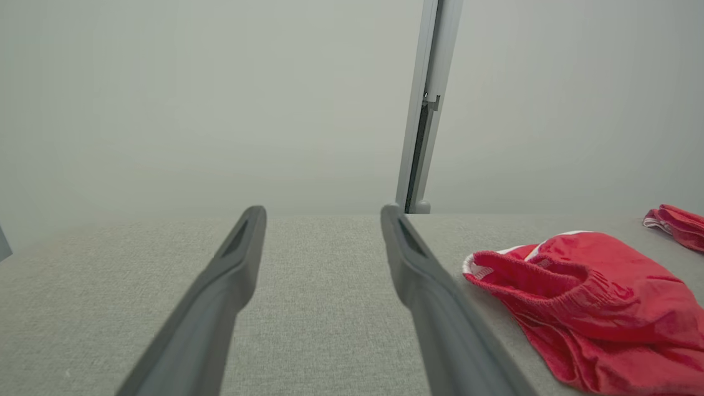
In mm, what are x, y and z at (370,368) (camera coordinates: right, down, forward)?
(13, 124, 223)

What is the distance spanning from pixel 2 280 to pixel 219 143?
0.438 m

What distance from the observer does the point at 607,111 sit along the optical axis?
775 millimetres

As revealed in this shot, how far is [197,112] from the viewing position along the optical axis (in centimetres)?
62.5

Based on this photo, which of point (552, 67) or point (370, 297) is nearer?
point (370, 297)

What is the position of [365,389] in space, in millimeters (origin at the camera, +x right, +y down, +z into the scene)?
(9, 131, 209)

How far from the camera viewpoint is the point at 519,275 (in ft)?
0.878

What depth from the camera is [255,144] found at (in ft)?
2.204

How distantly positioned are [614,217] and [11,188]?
4.017ft

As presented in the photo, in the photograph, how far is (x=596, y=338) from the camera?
0.226 meters

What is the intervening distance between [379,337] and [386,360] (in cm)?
2.0

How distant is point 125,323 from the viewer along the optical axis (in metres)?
0.241

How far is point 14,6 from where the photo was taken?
1.597 feet

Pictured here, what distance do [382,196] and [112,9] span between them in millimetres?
682

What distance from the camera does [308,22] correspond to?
0.587 meters

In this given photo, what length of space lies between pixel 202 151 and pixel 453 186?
617 millimetres

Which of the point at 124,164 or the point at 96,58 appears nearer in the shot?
the point at 96,58

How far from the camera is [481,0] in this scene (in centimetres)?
62.2

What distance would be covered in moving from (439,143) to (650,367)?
1.932ft

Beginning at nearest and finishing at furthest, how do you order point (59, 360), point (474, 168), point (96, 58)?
point (59, 360) → point (96, 58) → point (474, 168)

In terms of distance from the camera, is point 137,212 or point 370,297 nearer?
point 370,297

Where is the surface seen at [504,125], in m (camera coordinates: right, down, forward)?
(0.366, -0.175, 0.750)

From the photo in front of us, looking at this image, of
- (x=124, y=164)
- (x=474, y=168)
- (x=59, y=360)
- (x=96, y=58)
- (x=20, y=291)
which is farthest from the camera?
(x=474, y=168)
